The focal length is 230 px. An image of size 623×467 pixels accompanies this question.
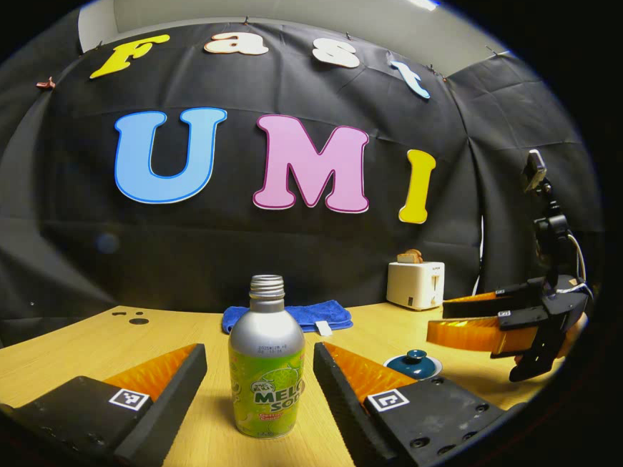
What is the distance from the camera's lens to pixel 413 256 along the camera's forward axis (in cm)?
64.8

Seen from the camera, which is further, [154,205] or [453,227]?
[453,227]

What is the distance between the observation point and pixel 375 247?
0.656 metres

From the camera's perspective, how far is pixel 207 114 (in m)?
0.483

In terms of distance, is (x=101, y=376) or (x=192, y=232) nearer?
(x=101, y=376)

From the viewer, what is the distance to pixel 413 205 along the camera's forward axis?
0.706 m

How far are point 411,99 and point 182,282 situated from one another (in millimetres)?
1110

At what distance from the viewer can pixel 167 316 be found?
443 mm

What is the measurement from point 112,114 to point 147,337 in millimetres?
697

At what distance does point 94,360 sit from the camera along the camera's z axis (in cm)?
17.5

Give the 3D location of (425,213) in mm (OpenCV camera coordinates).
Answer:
(403, -80, 726)

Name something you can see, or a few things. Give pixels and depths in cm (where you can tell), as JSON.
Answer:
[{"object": "lidded teacup", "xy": [413, 364]}, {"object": "wooden table", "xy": [90, 351], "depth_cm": 19.1}]

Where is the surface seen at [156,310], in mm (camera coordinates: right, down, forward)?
(-403, 235, 474)

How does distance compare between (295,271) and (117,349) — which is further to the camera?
(295,271)

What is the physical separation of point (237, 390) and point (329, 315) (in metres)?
0.404

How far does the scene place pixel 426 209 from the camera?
0.731m

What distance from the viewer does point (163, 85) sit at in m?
0.432

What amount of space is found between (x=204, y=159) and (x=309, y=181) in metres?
0.267
